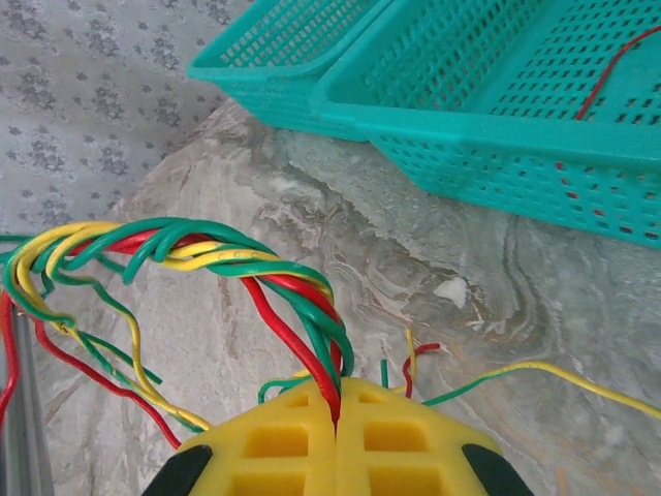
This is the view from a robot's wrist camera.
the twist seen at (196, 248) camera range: 10 cm
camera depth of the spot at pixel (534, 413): 19 cm
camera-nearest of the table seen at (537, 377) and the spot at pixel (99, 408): the table seen at (537, 377)
